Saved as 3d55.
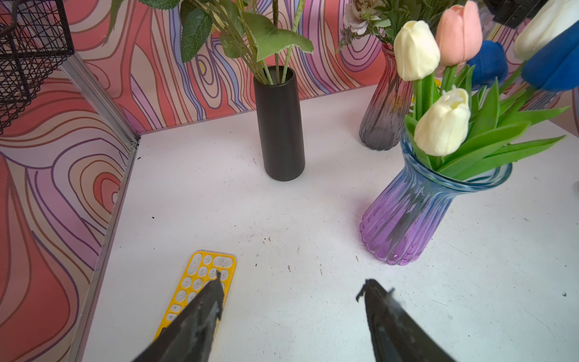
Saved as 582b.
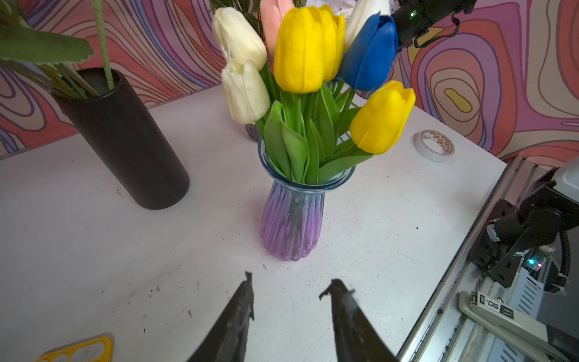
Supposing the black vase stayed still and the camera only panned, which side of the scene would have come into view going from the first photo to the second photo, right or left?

right

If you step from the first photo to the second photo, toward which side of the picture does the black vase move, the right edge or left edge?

left edge

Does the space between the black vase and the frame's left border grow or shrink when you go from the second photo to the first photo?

grow

